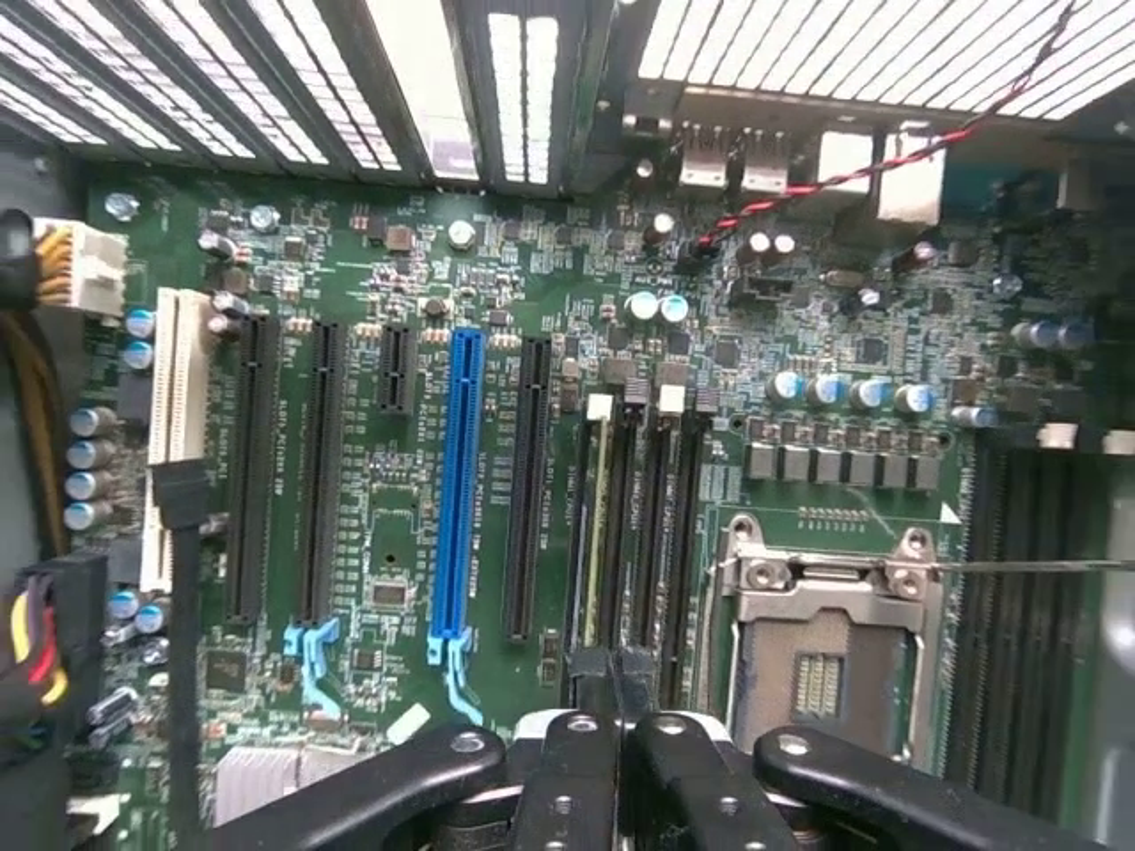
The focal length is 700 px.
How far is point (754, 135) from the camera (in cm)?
19.7
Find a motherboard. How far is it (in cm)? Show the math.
Position in the image: (506, 435)
Edge pixels: (72, 506), (972, 550)
Span in pixels = √((972 - 72)² + (550 - 506)²) = 901 px
Actual span ≈ 27.4 cm
Depth = focal length × actual span / span in pixels = 700 × 27.4 / 901 = 21.3 cm
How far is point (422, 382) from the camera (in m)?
0.212
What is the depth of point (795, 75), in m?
0.168
